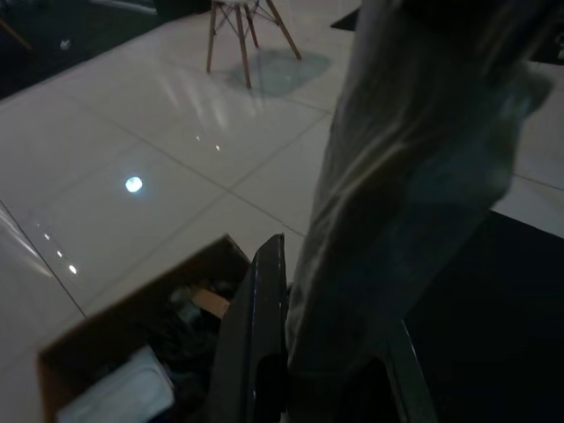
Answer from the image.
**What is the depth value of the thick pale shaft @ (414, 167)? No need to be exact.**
0.06 m

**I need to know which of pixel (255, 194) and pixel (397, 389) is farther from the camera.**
Pixel (255, 194)

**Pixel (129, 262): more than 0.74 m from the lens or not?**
Yep

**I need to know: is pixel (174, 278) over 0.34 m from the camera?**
Yep

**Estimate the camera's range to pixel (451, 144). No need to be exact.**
0.06 m

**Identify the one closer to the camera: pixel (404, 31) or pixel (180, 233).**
Pixel (404, 31)

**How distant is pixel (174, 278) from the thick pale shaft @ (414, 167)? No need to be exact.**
0.79 m

